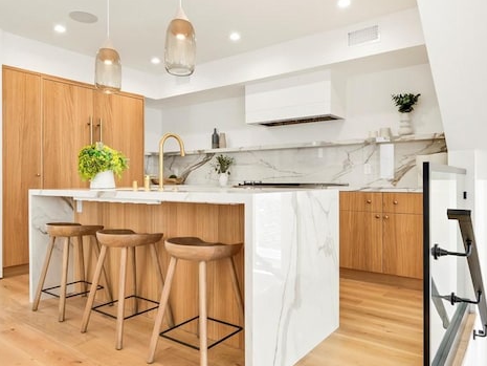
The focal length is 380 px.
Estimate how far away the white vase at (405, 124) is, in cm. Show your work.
Edges: (406, 112), (406, 135)
Physical size ≈ 24.1 cm
Size in pixels = 135 - 112 = 23 px
Depth = focal length × physical size / size in pixels = 380 × 24.1 / 23 = 398.2 cm
